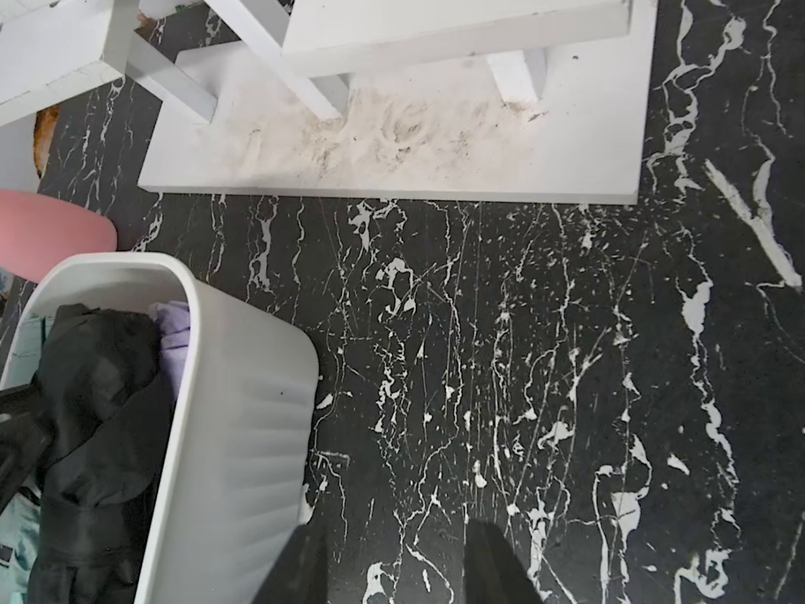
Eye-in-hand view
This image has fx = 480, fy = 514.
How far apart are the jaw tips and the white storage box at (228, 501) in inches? 7.8 in
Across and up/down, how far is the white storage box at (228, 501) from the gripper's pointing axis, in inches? 3.6 in left, 5.2 in down
